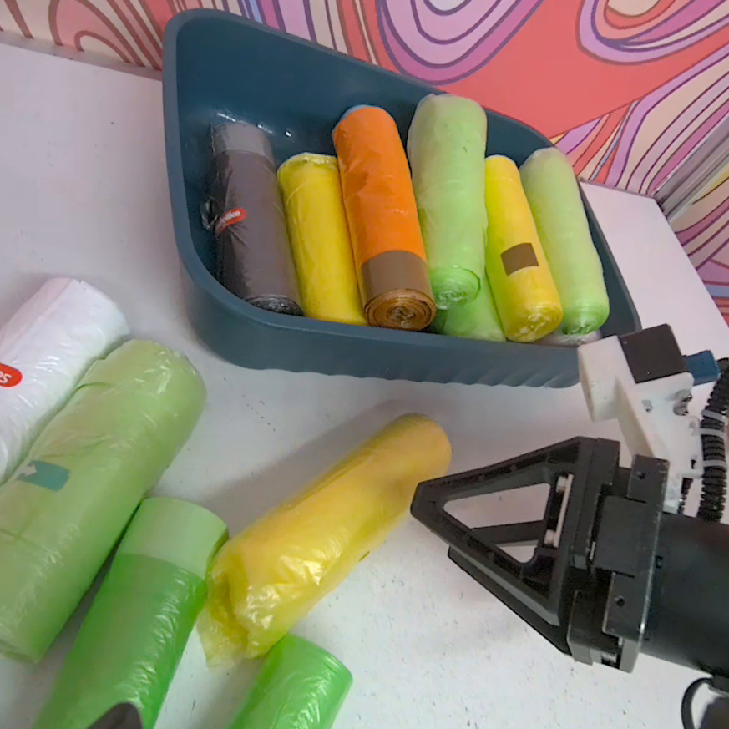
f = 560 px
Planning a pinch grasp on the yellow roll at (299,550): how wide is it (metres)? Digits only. 0.045
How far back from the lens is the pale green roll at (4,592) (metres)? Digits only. 0.204
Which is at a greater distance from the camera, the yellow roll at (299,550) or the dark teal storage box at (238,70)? dark teal storage box
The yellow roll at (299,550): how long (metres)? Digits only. 0.165
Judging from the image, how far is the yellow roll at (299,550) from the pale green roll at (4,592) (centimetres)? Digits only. 11.1
